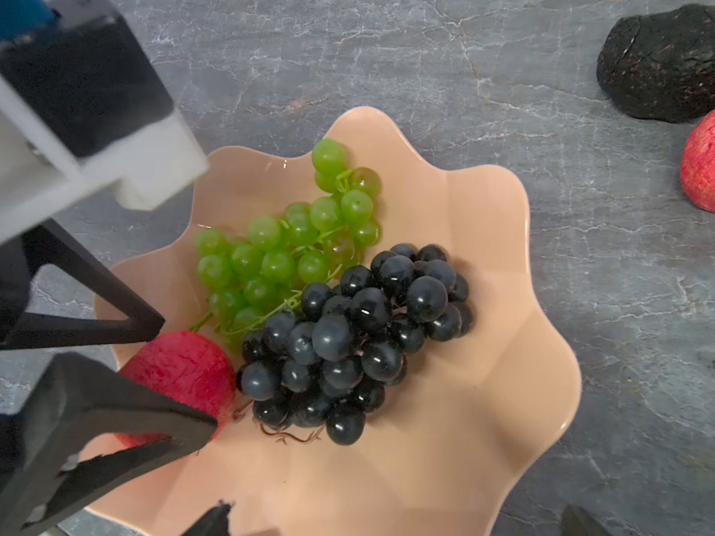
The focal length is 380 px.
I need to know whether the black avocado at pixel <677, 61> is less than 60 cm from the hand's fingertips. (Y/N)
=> Y
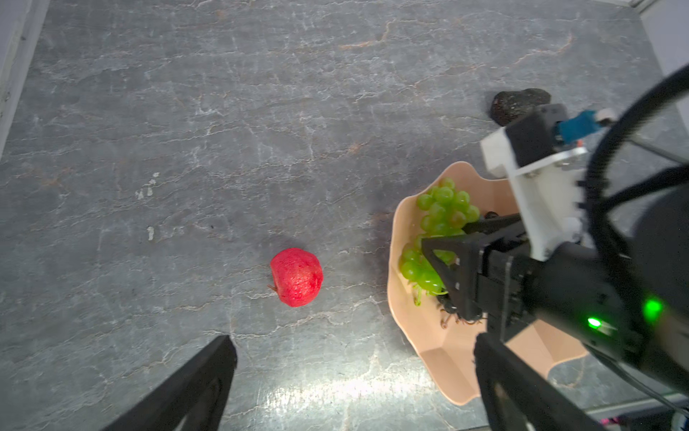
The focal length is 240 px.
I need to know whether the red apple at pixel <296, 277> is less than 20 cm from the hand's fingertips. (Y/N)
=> Y
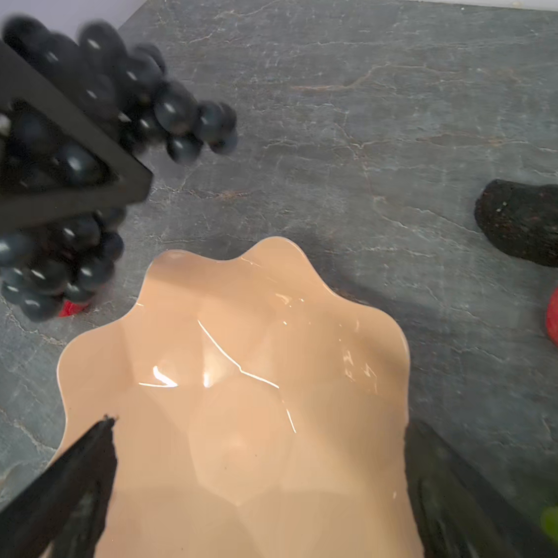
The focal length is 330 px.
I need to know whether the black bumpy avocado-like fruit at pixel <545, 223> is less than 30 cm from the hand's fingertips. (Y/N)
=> Y
